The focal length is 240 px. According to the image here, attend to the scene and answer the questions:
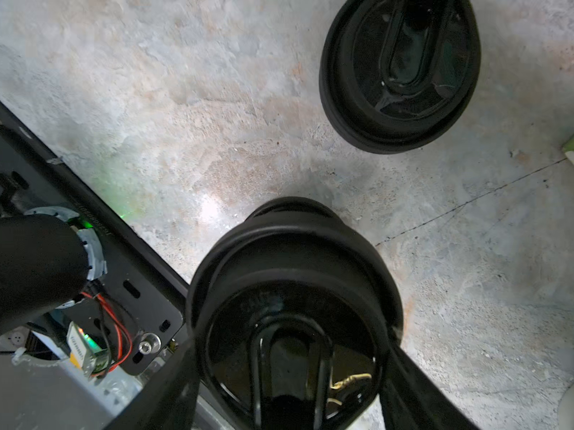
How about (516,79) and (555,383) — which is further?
(555,383)

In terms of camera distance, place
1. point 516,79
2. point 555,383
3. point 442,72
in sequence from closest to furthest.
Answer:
point 442,72
point 516,79
point 555,383

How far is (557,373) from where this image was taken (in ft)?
0.552

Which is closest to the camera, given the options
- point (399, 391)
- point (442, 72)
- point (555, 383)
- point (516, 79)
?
point (399, 391)

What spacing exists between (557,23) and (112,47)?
0.285 meters

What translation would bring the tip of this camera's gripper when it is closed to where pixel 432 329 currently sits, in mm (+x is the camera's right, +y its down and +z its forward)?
(104, 27, 78)

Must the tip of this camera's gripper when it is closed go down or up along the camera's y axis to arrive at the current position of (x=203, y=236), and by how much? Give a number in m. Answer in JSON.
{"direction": "up", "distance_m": 0.034}

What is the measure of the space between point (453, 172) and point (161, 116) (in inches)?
8.00

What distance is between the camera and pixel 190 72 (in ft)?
0.546

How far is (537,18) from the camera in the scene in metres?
0.142

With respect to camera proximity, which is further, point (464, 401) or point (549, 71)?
point (464, 401)

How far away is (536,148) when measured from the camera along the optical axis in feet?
0.496

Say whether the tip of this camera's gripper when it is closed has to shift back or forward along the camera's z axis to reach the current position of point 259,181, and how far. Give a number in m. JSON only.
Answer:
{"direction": "forward", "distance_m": 0.076}

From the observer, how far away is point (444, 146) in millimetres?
157

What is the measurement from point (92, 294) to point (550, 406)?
33.6cm

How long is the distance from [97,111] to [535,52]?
0.956ft

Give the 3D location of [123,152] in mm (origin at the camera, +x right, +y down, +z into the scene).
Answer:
(-121, -43, 179)

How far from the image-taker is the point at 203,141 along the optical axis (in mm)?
172

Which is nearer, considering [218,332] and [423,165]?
[218,332]

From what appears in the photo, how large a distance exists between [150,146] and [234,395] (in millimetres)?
160

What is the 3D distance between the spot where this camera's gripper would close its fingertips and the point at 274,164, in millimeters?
111

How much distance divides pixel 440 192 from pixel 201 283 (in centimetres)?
15.5

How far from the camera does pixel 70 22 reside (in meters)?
0.170

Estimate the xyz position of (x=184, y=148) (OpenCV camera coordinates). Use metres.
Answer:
(-0.074, -0.045, 0.174)

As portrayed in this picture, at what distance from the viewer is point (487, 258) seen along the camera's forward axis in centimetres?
16.3

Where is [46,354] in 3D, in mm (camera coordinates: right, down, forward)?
(-203, 111, 207)

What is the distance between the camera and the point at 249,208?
0.175 metres
